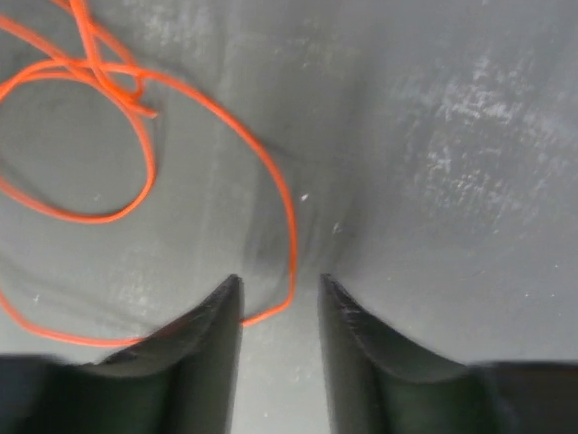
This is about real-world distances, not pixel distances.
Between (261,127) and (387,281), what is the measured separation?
0.074 m

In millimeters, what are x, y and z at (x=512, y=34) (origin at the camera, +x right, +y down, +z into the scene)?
(62, -51, 109)

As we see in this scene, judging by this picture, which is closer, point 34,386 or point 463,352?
point 34,386

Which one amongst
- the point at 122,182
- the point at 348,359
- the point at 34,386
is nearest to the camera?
the point at 34,386

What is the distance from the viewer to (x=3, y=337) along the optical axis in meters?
0.204

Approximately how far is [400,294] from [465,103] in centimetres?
7.3

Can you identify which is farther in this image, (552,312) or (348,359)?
(552,312)

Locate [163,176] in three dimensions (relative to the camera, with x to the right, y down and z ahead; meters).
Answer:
(-0.047, -0.015, 0.147)

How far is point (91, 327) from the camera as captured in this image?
0.189 meters

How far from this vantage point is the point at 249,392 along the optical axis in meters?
0.191

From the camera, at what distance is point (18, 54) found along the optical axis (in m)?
0.136

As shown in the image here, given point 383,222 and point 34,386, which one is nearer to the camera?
point 34,386

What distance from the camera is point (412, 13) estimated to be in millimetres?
111

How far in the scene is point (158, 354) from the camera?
0.246 ft

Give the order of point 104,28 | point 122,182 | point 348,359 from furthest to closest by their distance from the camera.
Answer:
point 122,182
point 104,28
point 348,359

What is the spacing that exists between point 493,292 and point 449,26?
9.4 centimetres

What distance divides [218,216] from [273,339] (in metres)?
0.062

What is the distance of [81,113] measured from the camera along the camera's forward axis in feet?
0.463

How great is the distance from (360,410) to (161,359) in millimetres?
39

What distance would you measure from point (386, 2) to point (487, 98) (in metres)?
0.041

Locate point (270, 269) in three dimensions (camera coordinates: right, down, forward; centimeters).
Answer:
(-0.7, 2.1, 15.7)

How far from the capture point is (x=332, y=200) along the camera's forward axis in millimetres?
140

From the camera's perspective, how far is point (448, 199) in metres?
0.132
